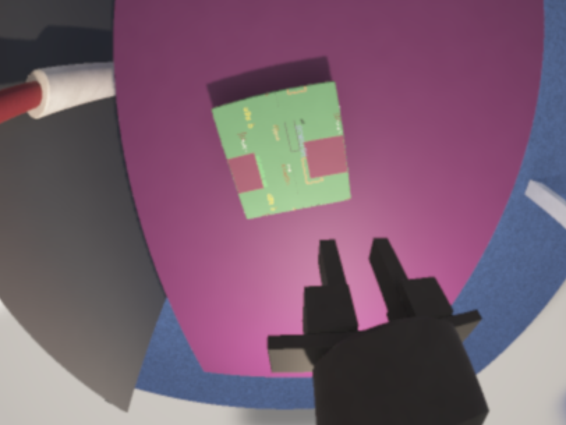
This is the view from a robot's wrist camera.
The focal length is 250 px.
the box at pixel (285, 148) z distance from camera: 12.1 in.
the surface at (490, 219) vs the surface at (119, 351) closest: The surface at (490, 219).
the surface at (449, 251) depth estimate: 17.1 in.
